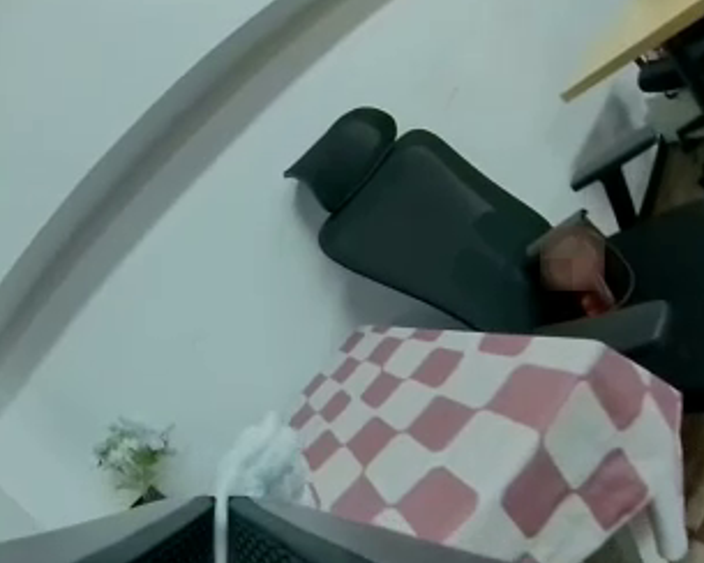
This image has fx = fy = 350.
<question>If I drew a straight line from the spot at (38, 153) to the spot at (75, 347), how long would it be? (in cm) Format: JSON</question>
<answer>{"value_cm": 51.1}</answer>
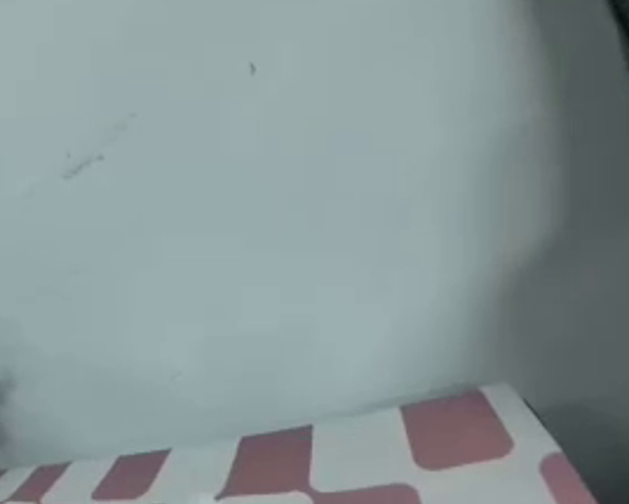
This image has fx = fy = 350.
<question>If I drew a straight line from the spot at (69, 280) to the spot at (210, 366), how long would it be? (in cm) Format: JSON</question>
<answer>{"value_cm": 17.7}</answer>
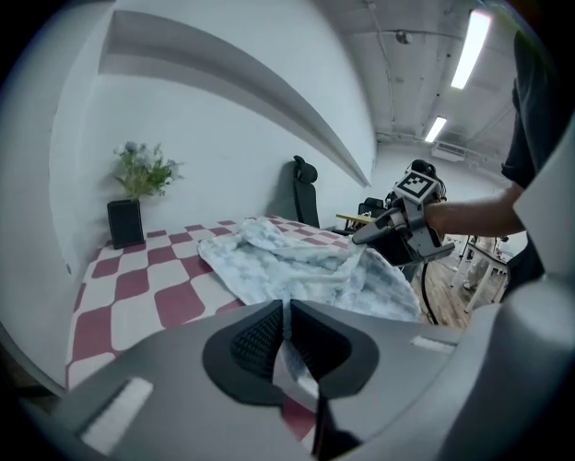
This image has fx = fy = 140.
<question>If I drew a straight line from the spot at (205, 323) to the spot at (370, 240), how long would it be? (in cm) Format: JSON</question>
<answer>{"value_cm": 28.3}</answer>
